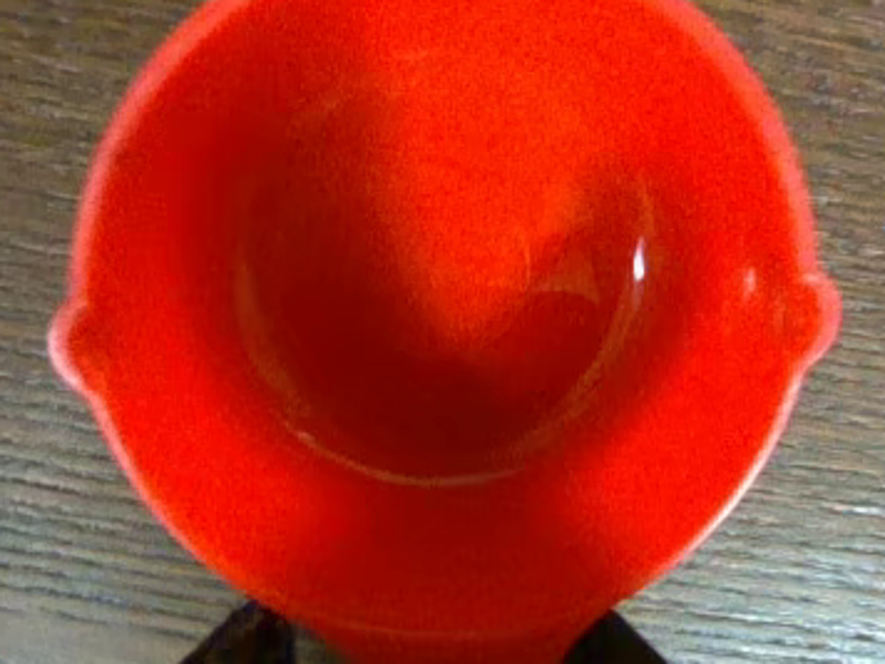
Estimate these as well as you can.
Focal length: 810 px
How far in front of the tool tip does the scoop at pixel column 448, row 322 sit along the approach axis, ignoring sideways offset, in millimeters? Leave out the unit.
13
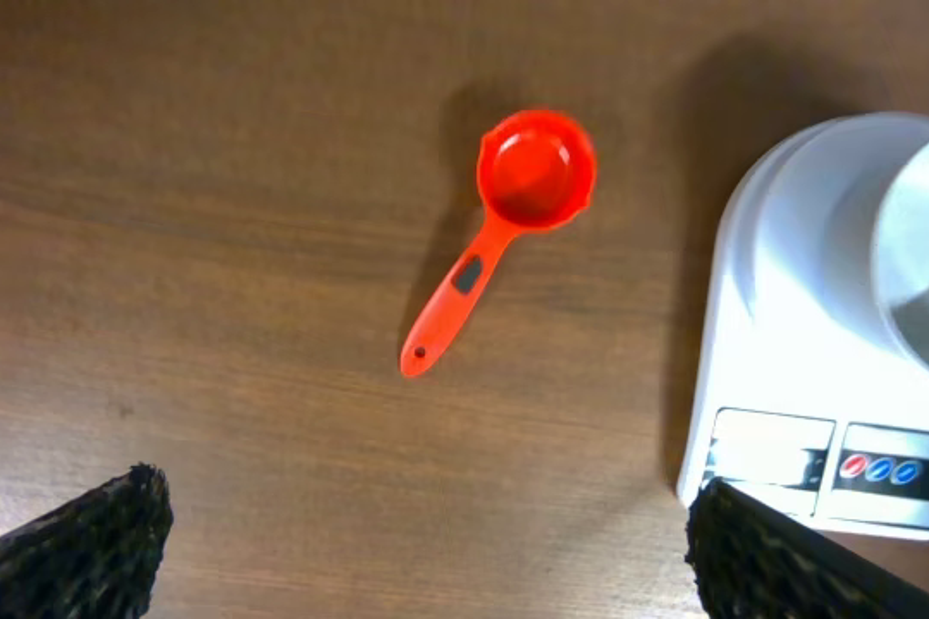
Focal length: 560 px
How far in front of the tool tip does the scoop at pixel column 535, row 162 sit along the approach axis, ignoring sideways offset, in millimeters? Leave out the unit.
229
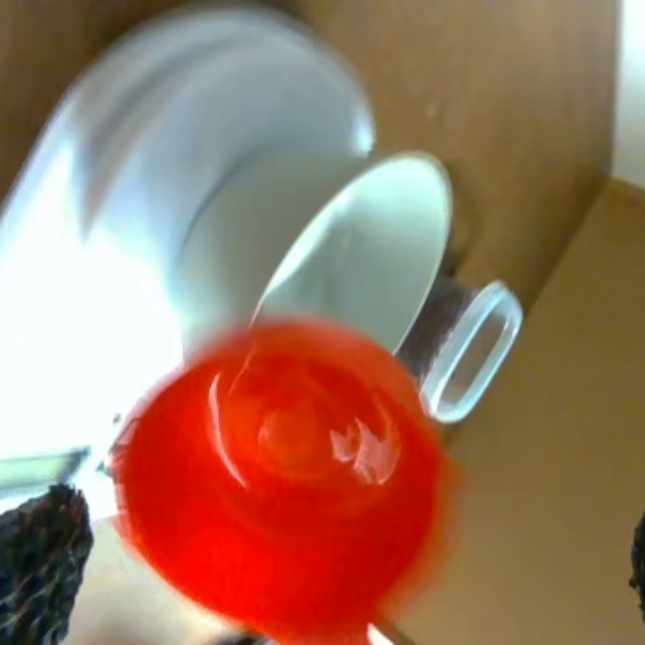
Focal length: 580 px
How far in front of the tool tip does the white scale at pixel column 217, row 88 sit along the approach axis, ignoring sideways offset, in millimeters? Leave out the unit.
116
